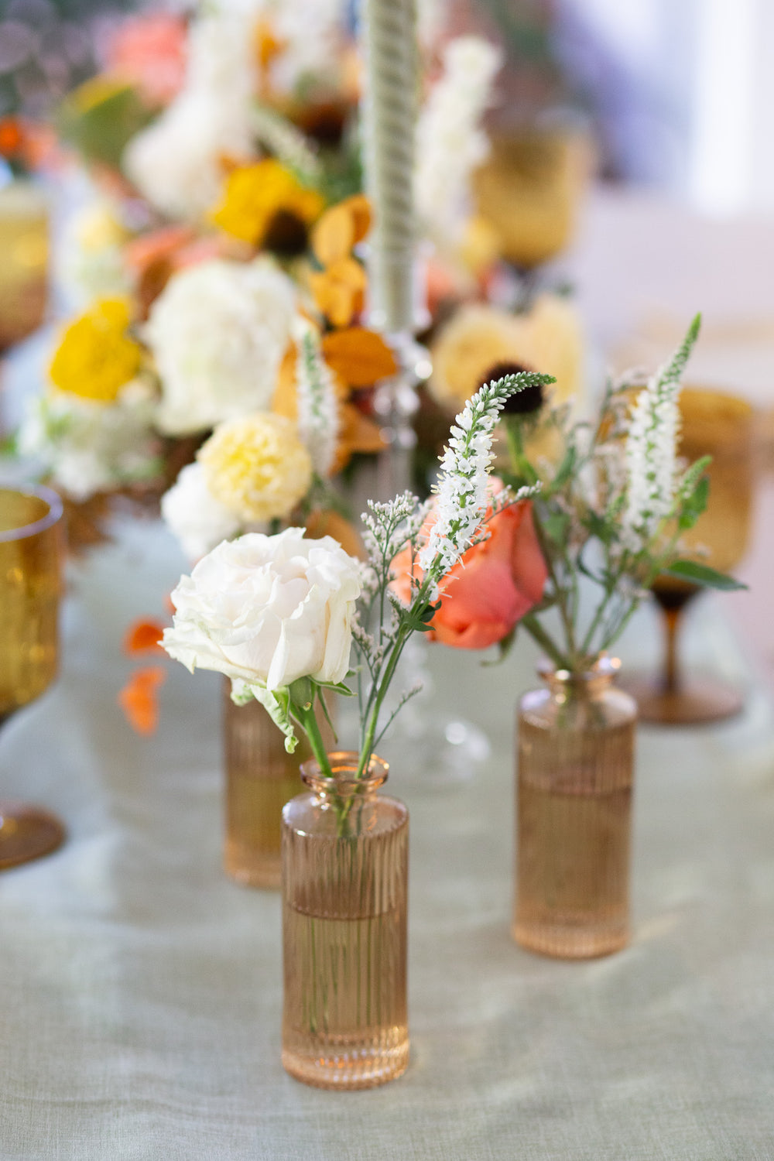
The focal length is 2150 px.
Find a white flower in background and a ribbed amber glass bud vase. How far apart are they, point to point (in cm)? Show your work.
White flower in background: at (653, 450), depth ≈ 73.9 cm
Ribbed amber glass bud vase: at (345, 929), depth ≈ 70.2 cm
Gap across the image ≈ 19.0 cm
Depth gap = 73.9 − 70.2 = 3.7 cm
Straight-line distance = √(gap across the image² + depth gap²) = √(19.0² + 3.7²) = 19.4 cm
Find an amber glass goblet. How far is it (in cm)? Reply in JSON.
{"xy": [711, 547], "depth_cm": 97.2}
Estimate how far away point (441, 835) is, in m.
0.899
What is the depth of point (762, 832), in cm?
89.3
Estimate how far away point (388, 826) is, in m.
0.702
